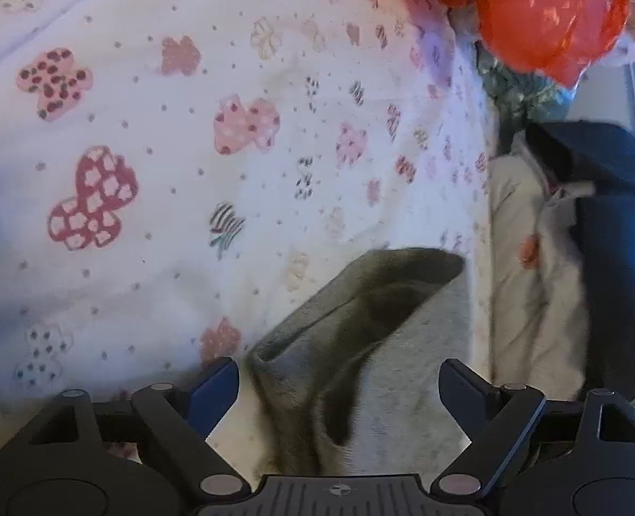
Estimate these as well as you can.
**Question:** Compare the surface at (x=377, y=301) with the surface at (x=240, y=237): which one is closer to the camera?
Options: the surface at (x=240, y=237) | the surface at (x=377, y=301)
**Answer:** the surface at (x=240, y=237)

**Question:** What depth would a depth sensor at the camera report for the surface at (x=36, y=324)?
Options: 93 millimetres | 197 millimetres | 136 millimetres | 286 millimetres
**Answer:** 93 millimetres

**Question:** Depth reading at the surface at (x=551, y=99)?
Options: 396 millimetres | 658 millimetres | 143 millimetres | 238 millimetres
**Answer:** 658 millimetres

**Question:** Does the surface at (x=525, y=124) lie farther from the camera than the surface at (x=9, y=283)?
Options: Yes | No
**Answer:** Yes

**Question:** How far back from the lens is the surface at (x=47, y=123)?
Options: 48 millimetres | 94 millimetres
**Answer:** 94 millimetres

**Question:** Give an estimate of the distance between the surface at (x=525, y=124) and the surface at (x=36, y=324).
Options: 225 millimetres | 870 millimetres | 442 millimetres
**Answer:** 870 millimetres

